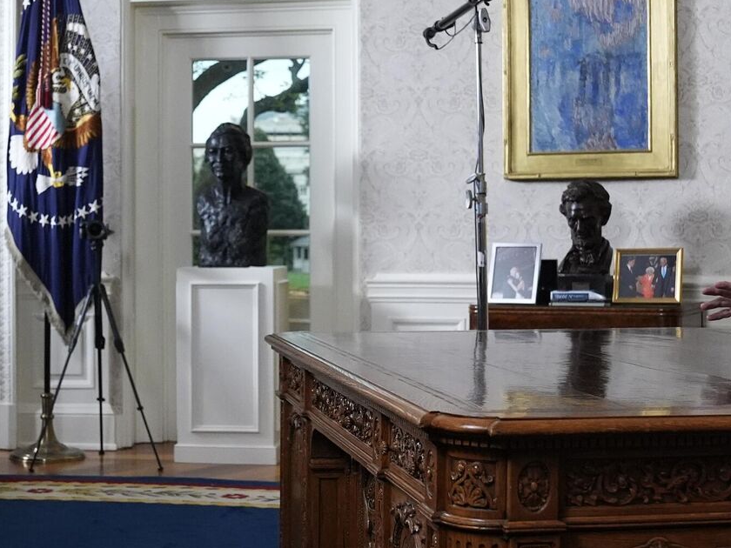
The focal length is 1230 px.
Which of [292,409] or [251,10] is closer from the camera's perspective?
[292,409]

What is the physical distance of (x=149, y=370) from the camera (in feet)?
18.8

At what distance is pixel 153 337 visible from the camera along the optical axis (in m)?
5.72

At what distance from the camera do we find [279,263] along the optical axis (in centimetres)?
572

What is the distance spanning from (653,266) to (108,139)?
95.6 inches

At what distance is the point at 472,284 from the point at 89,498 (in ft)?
6.03

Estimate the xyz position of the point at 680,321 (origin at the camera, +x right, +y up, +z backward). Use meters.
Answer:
(1.21, -0.18, -4.66)

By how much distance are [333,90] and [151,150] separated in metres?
0.88

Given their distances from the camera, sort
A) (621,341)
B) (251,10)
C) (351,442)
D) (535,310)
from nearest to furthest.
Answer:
1. (351,442)
2. (621,341)
3. (535,310)
4. (251,10)

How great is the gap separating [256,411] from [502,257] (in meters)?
1.21

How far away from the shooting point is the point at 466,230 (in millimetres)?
5267

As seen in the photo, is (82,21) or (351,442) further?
(82,21)

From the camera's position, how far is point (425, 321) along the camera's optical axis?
17.4ft

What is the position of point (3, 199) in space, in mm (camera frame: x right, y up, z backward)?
(-1583, 326, -5459)

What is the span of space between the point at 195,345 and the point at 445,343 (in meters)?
2.94

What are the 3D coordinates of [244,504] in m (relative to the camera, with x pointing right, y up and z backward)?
(-0.42, -0.80, -4.28)

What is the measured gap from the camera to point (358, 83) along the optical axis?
5343mm

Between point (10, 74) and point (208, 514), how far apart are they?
7.79ft

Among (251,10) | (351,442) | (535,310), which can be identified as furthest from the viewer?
(251,10)

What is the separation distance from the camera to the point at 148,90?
5693 millimetres

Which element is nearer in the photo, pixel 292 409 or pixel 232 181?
pixel 292 409

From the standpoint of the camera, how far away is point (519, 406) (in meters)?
1.32

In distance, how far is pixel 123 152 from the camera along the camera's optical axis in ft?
18.0
